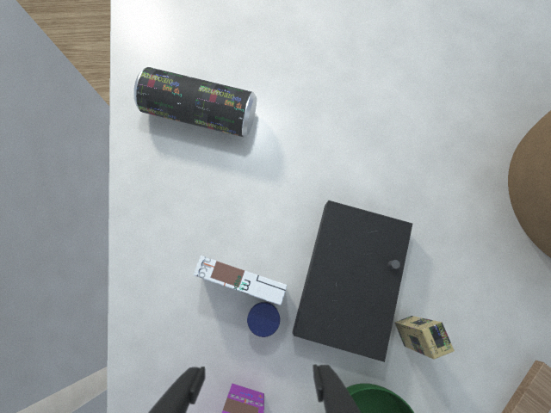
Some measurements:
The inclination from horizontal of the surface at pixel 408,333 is 90 deg.
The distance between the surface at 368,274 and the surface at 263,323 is 12 centimeters.
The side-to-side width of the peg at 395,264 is 1 centimeter.
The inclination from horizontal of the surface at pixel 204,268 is 0 deg.
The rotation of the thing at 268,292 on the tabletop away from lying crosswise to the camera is 19 deg.
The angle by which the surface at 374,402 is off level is 0 deg.
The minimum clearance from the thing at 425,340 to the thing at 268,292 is 13 centimeters.
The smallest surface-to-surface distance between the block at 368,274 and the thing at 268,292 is 2 centimeters.
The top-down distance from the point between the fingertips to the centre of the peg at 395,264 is 15 centimeters.
